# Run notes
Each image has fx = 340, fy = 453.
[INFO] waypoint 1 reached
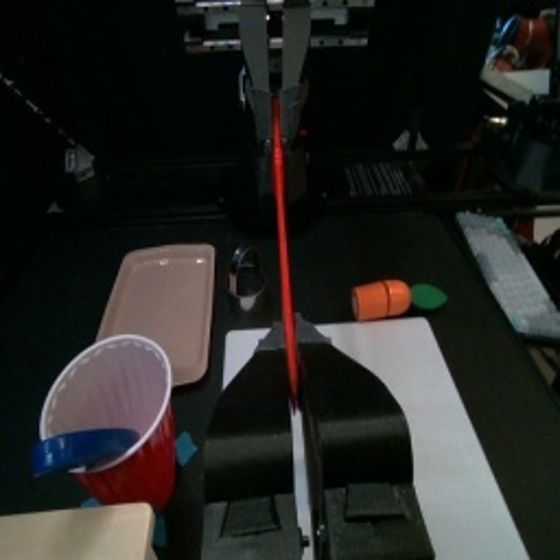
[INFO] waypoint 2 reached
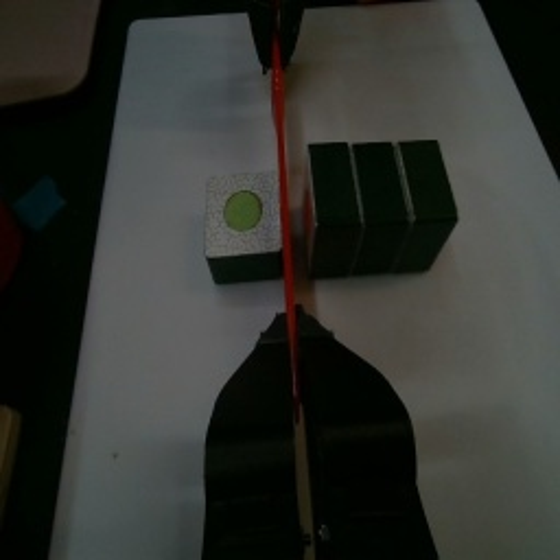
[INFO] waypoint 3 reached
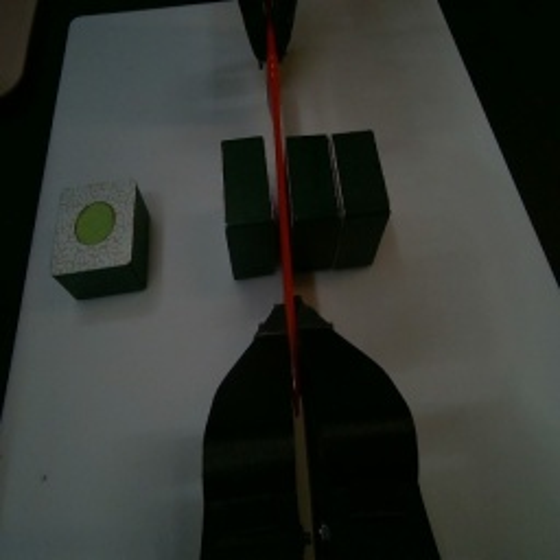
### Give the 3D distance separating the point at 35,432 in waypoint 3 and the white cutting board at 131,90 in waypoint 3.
about 0.14 m

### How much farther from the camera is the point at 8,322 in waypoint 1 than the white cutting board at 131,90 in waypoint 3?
0.31 m

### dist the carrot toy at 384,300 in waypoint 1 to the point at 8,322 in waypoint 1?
about 0.55 m

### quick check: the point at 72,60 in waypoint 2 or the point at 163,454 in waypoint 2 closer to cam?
the point at 163,454 in waypoint 2

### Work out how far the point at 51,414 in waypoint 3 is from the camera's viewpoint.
about 0.14 m

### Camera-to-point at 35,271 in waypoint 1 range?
about 0.57 m

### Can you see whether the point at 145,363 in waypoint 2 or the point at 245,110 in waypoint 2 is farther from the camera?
the point at 245,110 in waypoint 2

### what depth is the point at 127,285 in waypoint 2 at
about 0.18 m

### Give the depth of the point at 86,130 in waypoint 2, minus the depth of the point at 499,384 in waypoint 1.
-0.20 m

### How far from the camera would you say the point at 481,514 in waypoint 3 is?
about 0.13 m

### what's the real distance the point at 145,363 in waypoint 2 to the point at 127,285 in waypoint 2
about 0.03 m

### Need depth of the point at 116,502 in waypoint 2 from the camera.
about 0.14 m

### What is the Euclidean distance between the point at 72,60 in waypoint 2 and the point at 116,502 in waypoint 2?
about 0.21 m

